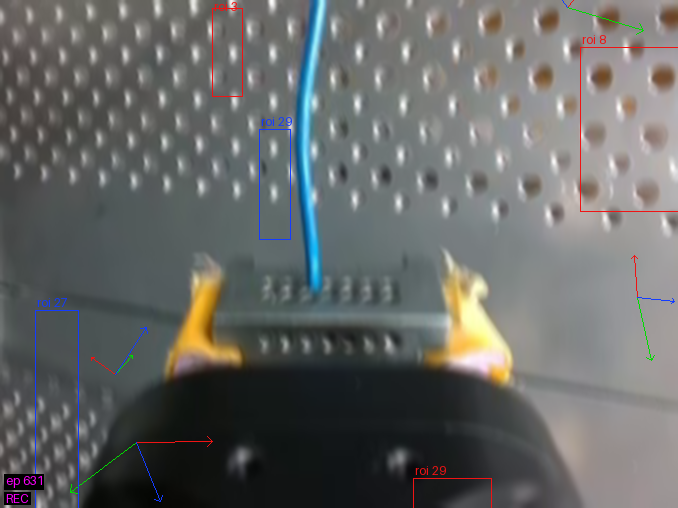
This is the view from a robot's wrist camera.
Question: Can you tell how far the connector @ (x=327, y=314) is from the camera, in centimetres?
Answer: 11.7 cm

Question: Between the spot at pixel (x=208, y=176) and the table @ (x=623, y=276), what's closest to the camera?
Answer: the table @ (x=623, y=276)

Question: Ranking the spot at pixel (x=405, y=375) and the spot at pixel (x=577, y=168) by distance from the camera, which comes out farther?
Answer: the spot at pixel (x=577, y=168)

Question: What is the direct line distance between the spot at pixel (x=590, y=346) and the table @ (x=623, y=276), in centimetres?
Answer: 3.1 cm

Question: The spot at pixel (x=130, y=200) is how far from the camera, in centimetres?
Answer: 32.3 cm

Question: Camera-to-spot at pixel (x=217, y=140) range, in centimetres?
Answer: 29.5 cm

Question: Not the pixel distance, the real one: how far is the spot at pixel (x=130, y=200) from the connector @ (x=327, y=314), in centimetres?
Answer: 23.4 cm

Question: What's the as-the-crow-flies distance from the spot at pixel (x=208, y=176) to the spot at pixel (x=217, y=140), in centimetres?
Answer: 1.8 cm

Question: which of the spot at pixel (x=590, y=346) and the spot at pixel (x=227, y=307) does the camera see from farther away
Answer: the spot at pixel (x=590, y=346)

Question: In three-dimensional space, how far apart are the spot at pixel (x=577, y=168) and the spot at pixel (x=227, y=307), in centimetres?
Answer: 16.6 cm

